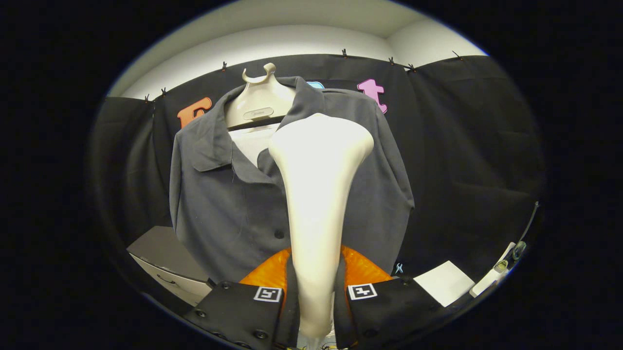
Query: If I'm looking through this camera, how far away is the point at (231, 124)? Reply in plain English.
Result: Along the camera's viewing axis, the point at (231, 124) is 9.0 in out.
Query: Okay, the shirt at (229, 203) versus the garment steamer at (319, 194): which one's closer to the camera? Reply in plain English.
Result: Between the garment steamer at (319, 194) and the shirt at (229, 203), the nearer to the camera turns out to be the garment steamer.
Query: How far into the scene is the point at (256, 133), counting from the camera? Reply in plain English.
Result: Measured from the camera, the point at (256, 133) is 9.1 in away.
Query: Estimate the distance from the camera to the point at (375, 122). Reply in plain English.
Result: Judging by eye, the point at (375, 122) is 8.9 in from the camera.
